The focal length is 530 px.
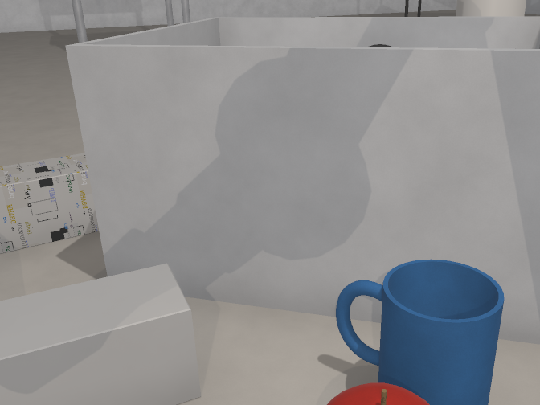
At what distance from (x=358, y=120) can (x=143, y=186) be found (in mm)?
193

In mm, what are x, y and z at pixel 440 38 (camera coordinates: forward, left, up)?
(609, -197, 190)

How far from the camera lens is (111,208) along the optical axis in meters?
0.477

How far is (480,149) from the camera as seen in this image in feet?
1.188

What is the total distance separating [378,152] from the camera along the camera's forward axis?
38.5cm

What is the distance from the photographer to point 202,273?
18.70 inches

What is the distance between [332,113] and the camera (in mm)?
384

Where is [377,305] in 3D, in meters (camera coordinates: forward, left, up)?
(0.434, -0.088, -0.085)

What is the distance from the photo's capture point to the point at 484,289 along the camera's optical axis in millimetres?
332

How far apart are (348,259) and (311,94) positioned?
0.135 m

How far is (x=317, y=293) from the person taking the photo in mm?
447

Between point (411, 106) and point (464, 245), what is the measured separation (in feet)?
0.369

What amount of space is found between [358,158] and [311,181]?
4.1 cm

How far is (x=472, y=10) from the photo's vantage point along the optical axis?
0.682 meters

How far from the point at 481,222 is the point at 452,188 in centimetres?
3.4

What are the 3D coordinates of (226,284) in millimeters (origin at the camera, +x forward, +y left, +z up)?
(472, 38, -72)

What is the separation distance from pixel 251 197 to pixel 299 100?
8.9 cm

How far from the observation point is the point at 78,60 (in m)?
0.430
